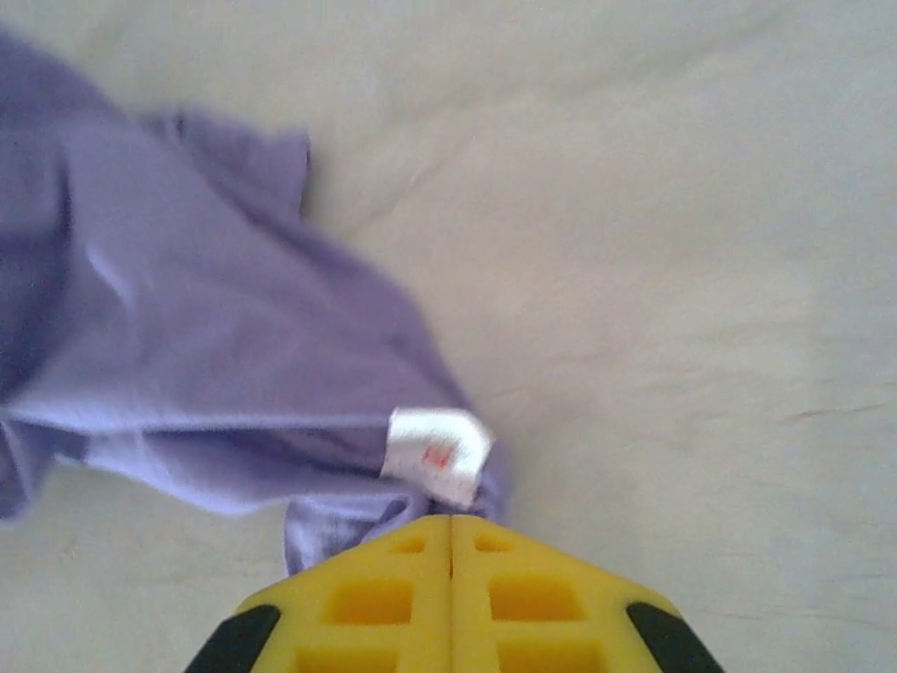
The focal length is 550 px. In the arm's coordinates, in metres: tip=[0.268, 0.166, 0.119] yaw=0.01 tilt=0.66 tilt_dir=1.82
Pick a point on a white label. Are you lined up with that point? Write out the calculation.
White label: pixel (437, 452)
Where the gripper would land if lowered vertically: (502, 493)
Gap right in the picture ≈ -0.019 m
Gap up in the picture ≈ 0.014 m
Picture right, in the arm's axes = (cos(yaw), sin(yaw)) = (cos(0.01), sin(0.01)) = (1.000, 0.010)
Picture up, in the arm's axes = (-sin(yaw), cos(yaw)) = (-0.010, 1.000)
Move = gap right * picture right + gap up * picture up = -0.019 * (1.000, 0.010) + 0.014 * (-0.010, 1.000) = (-0.019, 0.014) m
New position = tip + move = (0.268, 0.166) + (-0.019, 0.014) = (0.249, 0.180) m
Distance to move = sqrt((-0.019)^2 + 0.014^2) = 0.024 m
Lined up (within 0.02 m)? 0.024 >= 0.02, so no
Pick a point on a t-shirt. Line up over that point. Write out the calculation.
T-shirt: pixel (182, 337)
Where the gripper would land if lowered vertically: (502, 493)
Gap right in the picture ≈ -0.092 m
Gap up in the picture ≈ 0.050 m
Picture right, in the arm's axes = (cos(yaw), sin(yaw)) = (cos(0.01), sin(0.01)) = (1.000, 0.010)
Picture up, in the arm's axes = (-sin(yaw), cos(yaw)) = (-0.010, 1.000)
Move = gap right * picture right + gap up * picture up = -0.092 * (1.000, 0.010) + 0.050 * (-0.010, 1.000) = (-0.092, 0.049) m
New position = tip + move = (0.268, 0.166) + (-0.092, 0.049) = (0.176, 0.215) m
Distance to move = sqrt((-0.092)^2 + 0.049^2) = 0.104 m
Already lined up (within 0.02 m)? 0.104 >= 0.02, so no
